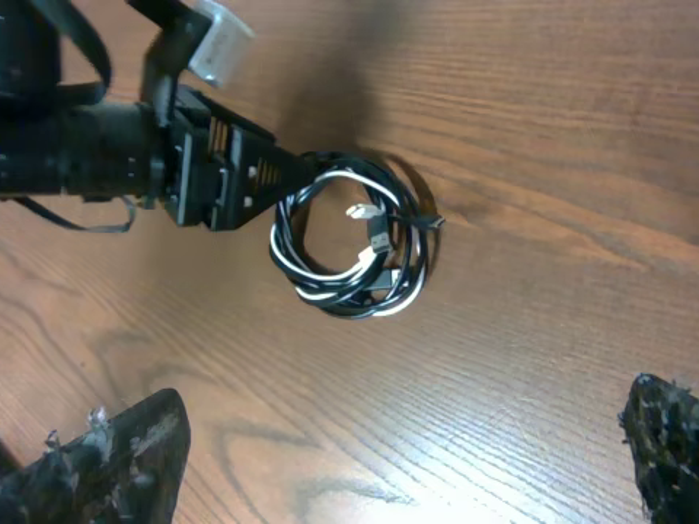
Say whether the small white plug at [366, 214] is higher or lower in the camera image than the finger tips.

The small white plug at [366, 214] is higher in the camera image.

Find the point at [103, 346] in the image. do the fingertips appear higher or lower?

In the image, the fingertips appear lower than the point at [103, 346].

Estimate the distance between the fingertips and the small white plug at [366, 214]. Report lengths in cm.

Looks like 25.7cm.

